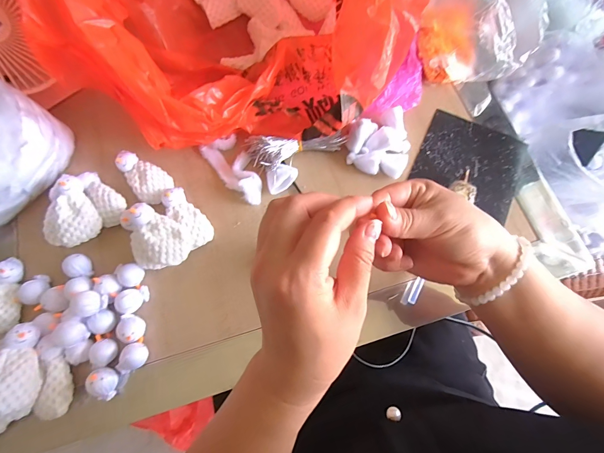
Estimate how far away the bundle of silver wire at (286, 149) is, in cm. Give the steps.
Edges: (245, 147), (346, 141)
Physical size: about 12.4 cm
Size in the image = sqrt((346 - 245)^2 + (147 - 141)^2) = 101 px
Focal length: about 310 px
Depth = focal length * physical size / size in the image = 310 * 12.4 / 101 = 38.1 cm
